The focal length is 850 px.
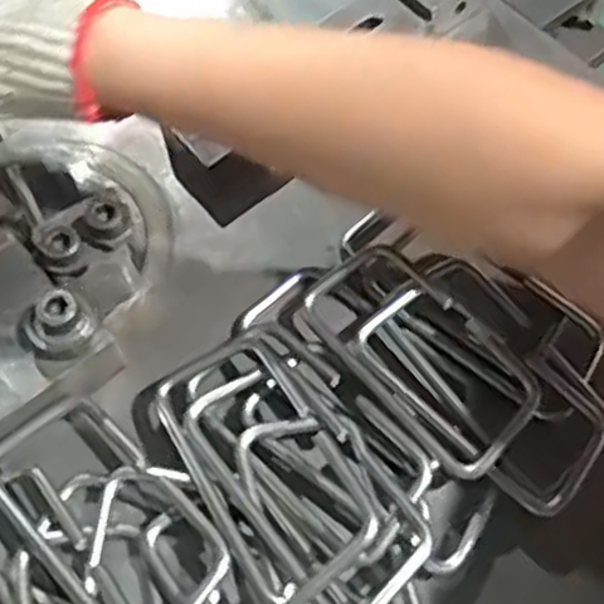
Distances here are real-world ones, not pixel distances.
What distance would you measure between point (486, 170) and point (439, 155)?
1.8cm

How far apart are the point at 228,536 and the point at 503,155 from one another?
0.558ft

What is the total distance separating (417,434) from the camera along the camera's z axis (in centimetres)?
34.3

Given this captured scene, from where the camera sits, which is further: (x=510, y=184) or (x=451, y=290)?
(x=451, y=290)

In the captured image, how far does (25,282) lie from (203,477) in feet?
0.37

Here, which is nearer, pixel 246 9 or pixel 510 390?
pixel 510 390

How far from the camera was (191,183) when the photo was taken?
41.9 cm

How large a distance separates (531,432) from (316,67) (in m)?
0.18

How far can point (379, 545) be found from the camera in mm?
327

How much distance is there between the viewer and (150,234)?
0.41 meters

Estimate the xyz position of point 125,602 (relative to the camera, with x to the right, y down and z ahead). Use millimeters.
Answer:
(-65, 111, 331)

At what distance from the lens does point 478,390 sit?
36.7 centimetres

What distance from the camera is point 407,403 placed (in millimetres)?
349

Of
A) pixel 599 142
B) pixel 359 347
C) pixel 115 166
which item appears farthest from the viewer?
pixel 115 166

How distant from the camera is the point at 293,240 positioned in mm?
409

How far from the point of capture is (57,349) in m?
0.35

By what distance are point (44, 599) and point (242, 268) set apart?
16.1 centimetres

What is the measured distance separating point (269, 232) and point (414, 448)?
13.0 centimetres

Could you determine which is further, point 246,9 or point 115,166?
point 246,9

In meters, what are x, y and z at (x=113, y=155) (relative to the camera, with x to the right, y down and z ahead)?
(-0.095, -0.074, 0.428)

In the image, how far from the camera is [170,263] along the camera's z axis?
0.40 meters

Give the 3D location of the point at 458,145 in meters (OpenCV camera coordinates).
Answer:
(0.056, -0.056, 0.299)

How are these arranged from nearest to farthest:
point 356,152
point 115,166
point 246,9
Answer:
point 356,152 < point 115,166 < point 246,9
